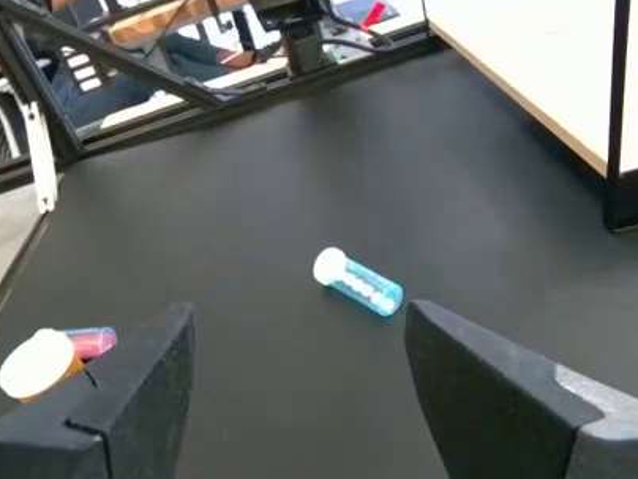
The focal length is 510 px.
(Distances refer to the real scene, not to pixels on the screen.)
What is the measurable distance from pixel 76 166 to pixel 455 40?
1.772 ft

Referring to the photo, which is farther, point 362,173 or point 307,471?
point 362,173

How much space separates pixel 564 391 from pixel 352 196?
0.404 meters

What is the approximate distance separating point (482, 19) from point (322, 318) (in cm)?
41.3

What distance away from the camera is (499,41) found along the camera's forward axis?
0.526 meters

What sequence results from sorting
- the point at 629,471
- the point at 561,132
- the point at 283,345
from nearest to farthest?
the point at 629,471 → the point at 283,345 → the point at 561,132

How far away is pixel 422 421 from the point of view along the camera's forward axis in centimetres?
28.3

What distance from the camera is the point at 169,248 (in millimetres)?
483

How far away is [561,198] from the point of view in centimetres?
39.5

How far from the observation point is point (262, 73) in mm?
747

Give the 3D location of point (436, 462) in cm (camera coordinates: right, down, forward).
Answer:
(5.9, 11.3, 26.5)

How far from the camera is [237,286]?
0.412 m

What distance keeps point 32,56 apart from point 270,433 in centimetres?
61.8

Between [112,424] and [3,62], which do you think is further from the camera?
[3,62]

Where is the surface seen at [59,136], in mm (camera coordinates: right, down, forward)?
(-376, -149, 703)

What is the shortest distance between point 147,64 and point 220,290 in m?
0.405

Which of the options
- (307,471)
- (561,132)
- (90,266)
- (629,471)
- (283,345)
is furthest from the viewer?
(90,266)

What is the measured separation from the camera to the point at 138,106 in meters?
0.824

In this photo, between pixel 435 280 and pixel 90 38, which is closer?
pixel 435 280

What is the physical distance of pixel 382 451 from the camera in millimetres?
275

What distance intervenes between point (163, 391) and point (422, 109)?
20.92 inches

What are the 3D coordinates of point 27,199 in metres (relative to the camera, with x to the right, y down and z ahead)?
(-0.442, -0.060, 0.731)

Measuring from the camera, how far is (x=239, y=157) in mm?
599
